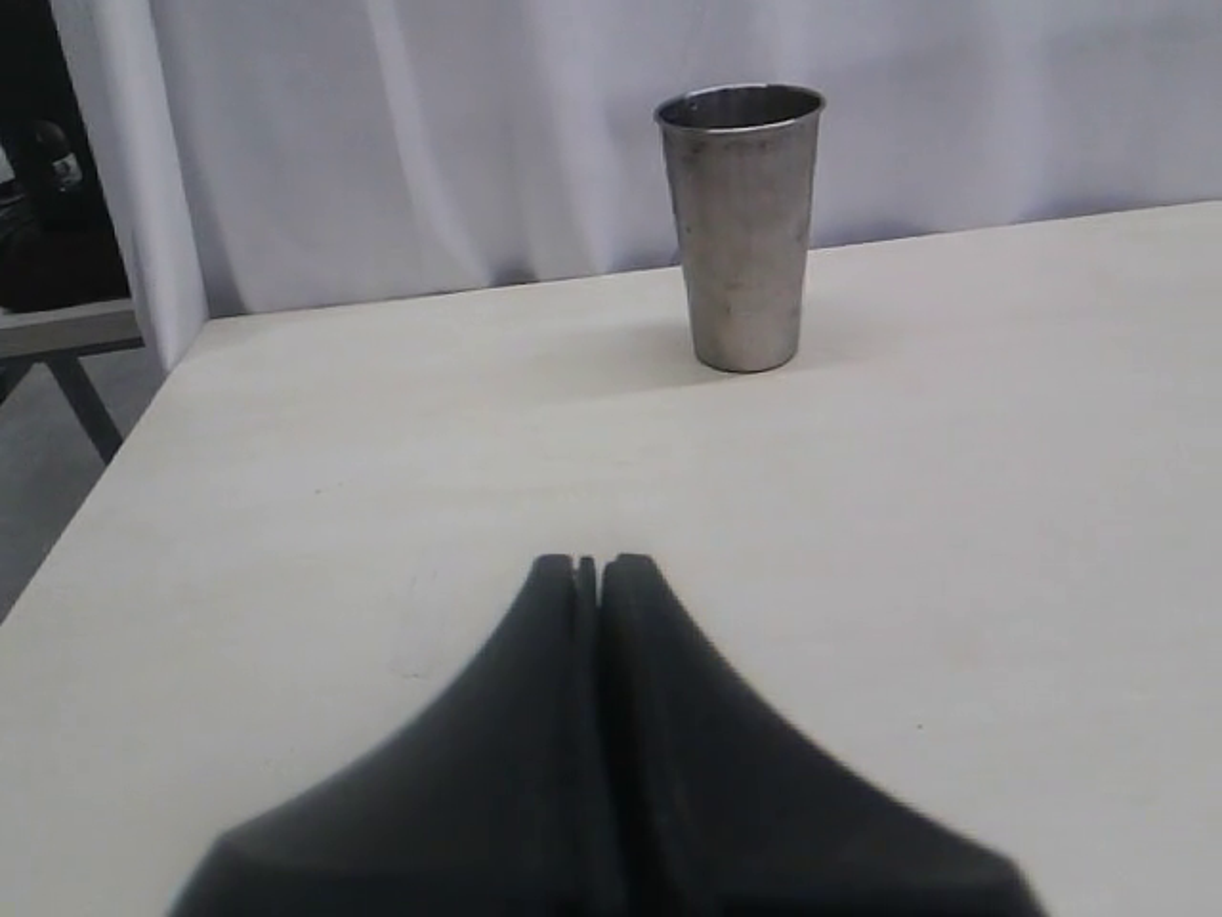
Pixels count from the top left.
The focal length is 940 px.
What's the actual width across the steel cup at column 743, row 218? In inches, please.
Roughly 2.9in.
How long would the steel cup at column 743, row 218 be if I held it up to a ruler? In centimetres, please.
around 15.8cm
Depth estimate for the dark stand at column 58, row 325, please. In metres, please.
The camera is 0.780m from the dark stand at column 58, row 325.
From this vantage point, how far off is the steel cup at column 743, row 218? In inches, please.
I'd say 19.1in.
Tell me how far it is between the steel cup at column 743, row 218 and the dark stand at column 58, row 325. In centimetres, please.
Straight line: 60.0cm.
